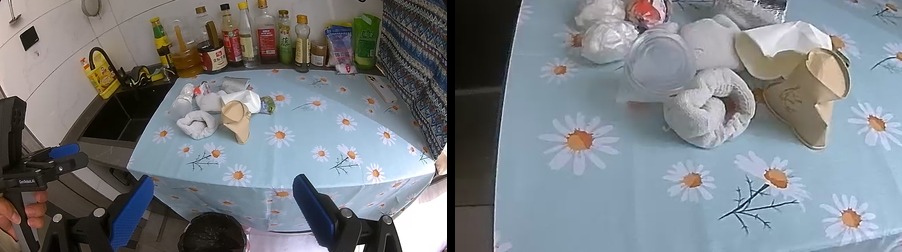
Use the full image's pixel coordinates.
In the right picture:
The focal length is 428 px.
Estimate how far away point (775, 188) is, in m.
0.369
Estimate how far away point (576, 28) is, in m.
0.437
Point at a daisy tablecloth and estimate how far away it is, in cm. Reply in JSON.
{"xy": [802, 205], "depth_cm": 36.5}
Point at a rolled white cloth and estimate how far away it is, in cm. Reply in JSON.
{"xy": [708, 109], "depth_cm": 35.1}
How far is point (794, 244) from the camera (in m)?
0.339
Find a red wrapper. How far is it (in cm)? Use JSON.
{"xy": [650, 6], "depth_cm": 42.7}
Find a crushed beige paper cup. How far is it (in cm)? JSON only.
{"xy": [809, 94], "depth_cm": 35.7}
